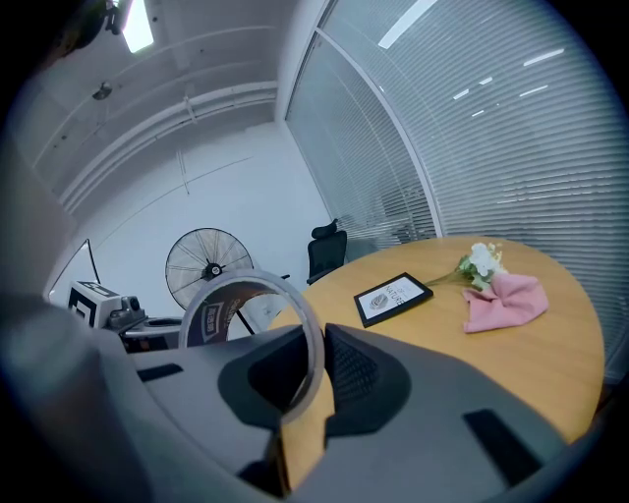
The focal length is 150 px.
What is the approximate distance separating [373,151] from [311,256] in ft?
3.521

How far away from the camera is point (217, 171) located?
133.8cm

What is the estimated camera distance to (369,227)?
1.119m

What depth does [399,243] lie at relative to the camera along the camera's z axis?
916mm

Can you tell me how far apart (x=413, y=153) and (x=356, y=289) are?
67.6 centimetres

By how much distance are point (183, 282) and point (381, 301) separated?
1.434 meters

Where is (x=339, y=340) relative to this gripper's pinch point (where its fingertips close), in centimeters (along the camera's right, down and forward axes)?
(2.1, 0.3, -2.1)

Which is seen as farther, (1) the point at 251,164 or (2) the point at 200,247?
(1) the point at 251,164

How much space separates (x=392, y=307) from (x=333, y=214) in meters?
1.247

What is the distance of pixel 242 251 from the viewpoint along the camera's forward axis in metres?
1.203

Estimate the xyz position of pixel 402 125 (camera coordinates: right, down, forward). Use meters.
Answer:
(0.401, -0.603, 0.514)

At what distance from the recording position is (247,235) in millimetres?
1455

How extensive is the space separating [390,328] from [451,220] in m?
0.608

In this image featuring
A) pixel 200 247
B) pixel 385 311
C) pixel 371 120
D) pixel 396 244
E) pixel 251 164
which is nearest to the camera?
pixel 385 311

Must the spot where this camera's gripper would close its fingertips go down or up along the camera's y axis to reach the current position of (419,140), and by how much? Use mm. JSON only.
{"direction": "up", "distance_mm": 558}

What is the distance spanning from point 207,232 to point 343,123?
1.310 m

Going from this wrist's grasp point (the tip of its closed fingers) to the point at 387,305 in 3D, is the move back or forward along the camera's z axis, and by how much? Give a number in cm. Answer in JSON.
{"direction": "forward", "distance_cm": 26.5}

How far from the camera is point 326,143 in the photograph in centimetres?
104.8

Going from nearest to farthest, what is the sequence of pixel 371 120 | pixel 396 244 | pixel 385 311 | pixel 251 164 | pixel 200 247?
pixel 385 311
pixel 371 120
pixel 396 244
pixel 200 247
pixel 251 164

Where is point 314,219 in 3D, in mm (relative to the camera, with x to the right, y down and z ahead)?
(-37, -365, 1596)

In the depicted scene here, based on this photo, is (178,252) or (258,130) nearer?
(178,252)

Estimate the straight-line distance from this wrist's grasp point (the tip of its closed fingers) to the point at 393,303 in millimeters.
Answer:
344

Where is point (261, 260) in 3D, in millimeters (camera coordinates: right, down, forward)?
(-582, 83, 1504)

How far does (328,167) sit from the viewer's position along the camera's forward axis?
3.890 feet

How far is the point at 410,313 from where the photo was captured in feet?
1.035

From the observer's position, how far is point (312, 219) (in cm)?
159.6

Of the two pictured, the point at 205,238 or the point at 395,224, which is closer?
the point at 395,224
